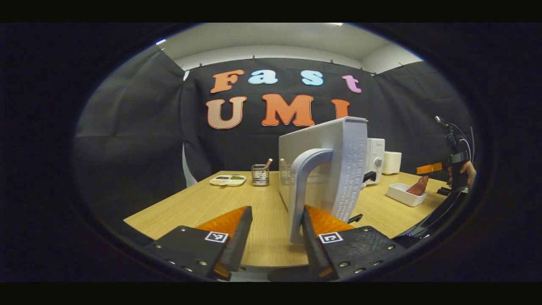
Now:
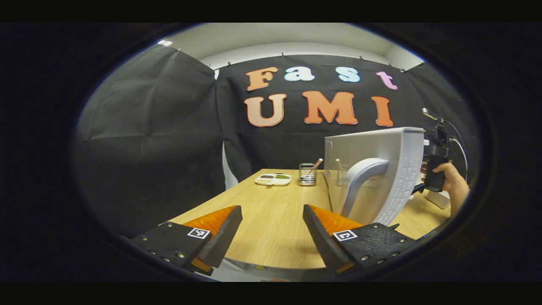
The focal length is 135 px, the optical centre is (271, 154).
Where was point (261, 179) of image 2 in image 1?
[215, 180]
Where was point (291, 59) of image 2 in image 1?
[260, 62]
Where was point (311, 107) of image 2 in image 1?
[269, 110]
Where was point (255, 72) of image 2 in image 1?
[221, 74]
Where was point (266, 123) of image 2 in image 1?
[224, 126]
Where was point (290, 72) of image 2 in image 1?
[255, 75]
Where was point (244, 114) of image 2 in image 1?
[204, 116]
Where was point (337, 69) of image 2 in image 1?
[302, 73]
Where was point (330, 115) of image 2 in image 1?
[288, 118]
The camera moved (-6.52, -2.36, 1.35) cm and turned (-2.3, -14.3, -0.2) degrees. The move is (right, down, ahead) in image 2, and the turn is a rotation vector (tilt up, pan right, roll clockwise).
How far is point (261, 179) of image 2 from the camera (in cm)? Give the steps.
In image 1: (215, 180)
Lens distortion: too large to triangulate
Estimated depth ≈ 67.7 cm
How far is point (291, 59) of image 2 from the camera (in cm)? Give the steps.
In image 1: (260, 62)
Lens distortion: too large to triangulate
Estimated depth ≈ 88.3 cm
